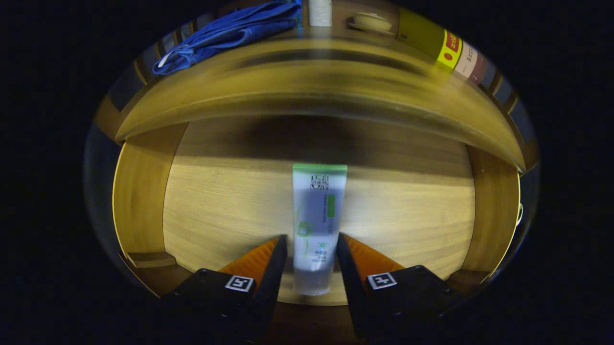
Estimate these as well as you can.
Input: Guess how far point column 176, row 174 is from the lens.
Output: 15.0 centimetres.
